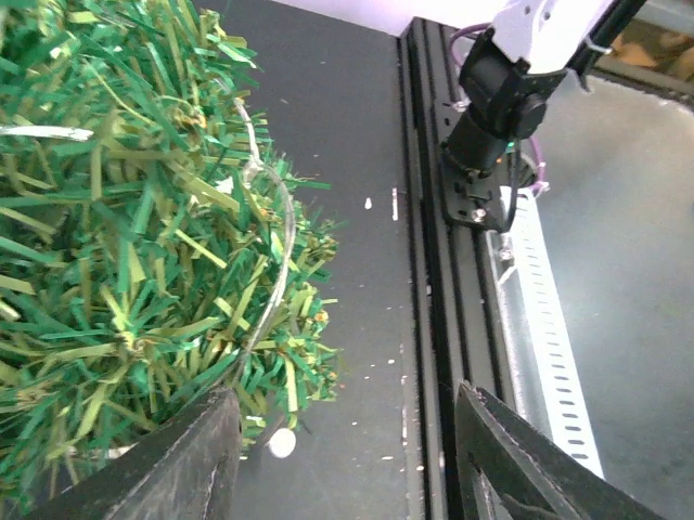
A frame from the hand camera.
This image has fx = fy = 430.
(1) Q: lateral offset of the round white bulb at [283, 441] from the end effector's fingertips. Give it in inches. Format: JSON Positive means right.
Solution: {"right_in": -1.7}
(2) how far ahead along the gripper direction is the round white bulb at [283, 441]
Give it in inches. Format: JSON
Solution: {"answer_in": 4.7}
